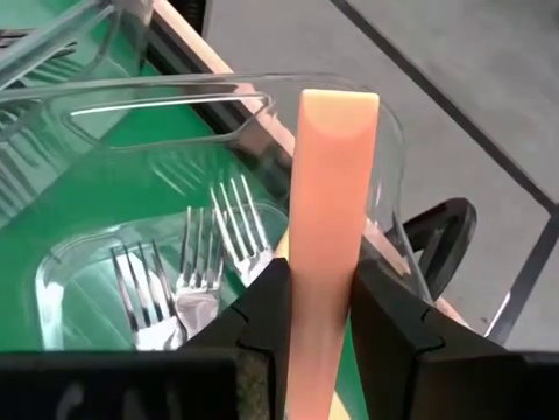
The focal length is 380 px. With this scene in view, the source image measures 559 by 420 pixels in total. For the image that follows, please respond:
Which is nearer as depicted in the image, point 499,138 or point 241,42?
point 241,42

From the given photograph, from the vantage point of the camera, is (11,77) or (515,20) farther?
(515,20)

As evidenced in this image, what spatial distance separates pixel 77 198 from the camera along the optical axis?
211 mm

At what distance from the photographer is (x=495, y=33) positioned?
6.336 feet

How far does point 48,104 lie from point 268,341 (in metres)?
0.223

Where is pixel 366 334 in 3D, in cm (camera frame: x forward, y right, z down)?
(8.7, 2.0, 2.9)

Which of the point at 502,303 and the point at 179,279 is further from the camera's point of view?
the point at 502,303

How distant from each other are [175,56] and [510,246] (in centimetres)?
151.2

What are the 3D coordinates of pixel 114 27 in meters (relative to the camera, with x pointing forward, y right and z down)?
(0.258, -0.113, -0.125)

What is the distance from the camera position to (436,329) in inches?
2.58

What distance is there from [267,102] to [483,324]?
1.291 m

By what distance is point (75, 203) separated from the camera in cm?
21.0

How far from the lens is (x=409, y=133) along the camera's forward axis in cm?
146.8

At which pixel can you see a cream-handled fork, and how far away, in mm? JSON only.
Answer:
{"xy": [331, 200], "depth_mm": 101}

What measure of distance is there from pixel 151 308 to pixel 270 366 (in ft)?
0.487

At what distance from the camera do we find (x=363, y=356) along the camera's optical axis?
3.54 inches

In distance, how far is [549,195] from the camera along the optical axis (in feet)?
5.192

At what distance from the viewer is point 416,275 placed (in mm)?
221
